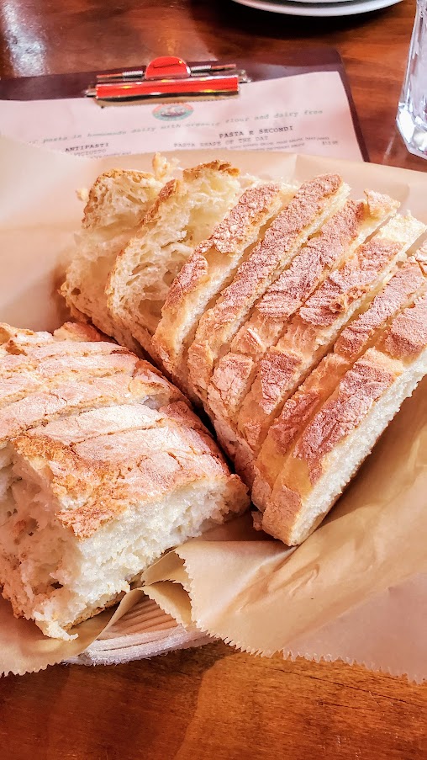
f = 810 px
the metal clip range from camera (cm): 57.1
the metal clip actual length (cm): 11.4
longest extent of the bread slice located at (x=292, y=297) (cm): 11.2
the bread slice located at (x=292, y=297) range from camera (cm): 33.5
